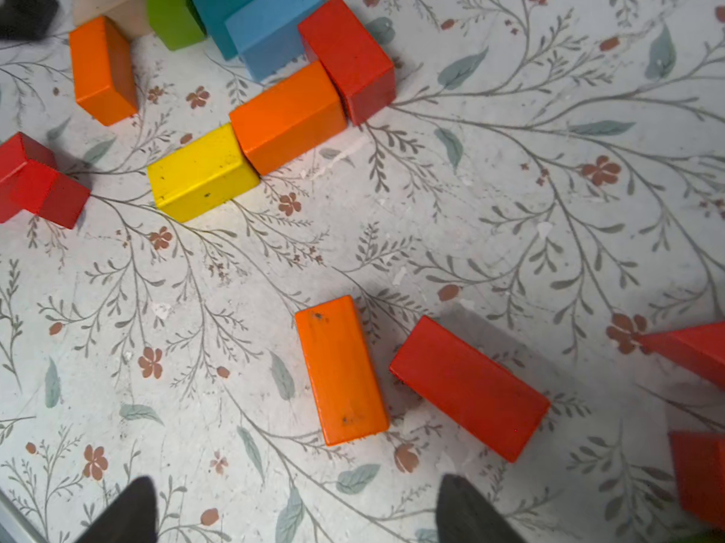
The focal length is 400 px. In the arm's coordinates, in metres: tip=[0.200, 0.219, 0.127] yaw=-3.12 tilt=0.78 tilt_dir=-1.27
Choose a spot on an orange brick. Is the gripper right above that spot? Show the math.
Orange brick: at (347, 394)
Where the gripper would land: (365, 446)
Offset right in the picture ≈ -0.004 m
Offset up in the picture ≈ 0.023 m
Picture right, in the arm's axes = (cos(yaw), sin(yaw)) = (cos(-3.12), sin(-3.12)) = (-1.000, -0.022)
Picture up, in the arm's axes = (-sin(yaw), cos(yaw)) = (0.022, -1.000)
Move = offset right × picture right + offset up × picture up = -0.004 × (-1.000, -0.022) + 0.023 × (0.022, -1.000) = (0.005, -0.023) m
New position = tip + move = (0.200, 0.219) + (0.005, -0.023) = (0.205, 0.196) m
Distance to move = √(0.005² + (-0.023)²) = 0.024 m
Lined up (within 0.02 m)? 0.024 ≥ 0.02, so no
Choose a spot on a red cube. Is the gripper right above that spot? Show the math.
Red cube: at (339, 43)
Where the gripper would land: (365, 446)
Offset right in the picture ≈ -0.003 m
Offset up in the picture ≈ 0.200 m
Picture right, in the arm's axes = (cos(yaw), sin(yaw)) = (cos(-3.12), sin(-3.12)) = (-1.000, -0.022)
Picture up, in the arm's axes = (-sin(yaw), cos(yaw)) = (0.022, -1.000)
Move = offset right × picture right + offset up × picture up = -0.003 × (-1.000, -0.022) + 0.200 × (0.022, -1.000) = (0.007, -0.200) m
New position = tip + move = (0.200, 0.219) + (0.007, -0.200) = (0.207, 0.019) m
Distance to move = √(0.007² + (-0.200)²) = 0.200 m
Lined up (within 0.02 m)? 0.200 ≥ 0.02, so no
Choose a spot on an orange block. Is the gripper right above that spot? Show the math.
Orange block: at (291, 118)
Where the gripper would land: (365, 446)
Offset right in the picture ≈ -0.032 m
Offset up in the picture ≈ 0.162 m
Picture right, in the arm's axes = (cos(yaw), sin(yaw)) = (cos(-3.12), sin(-3.12)) = (-1.000, -0.022)
Picture up, in the arm's axes = (-sin(yaw), cos(yaw)) = (0.022, -1.000)
Move = offset right × picture right + offset up × picture up = -0.032 × (-1.000, -0.022) + 0.162 × (0.022, -1.000) = (0.036, -0.161) m
New position = tip + move = (0.200, 0.219) + (0.036, -0.161) = (0.236, 0.058) m
Distance to move = √(0.036² + (-0.161)²) = 0.165 m
Lined up (within 0.02 m)? 0.165 ≥ 0.02, so no
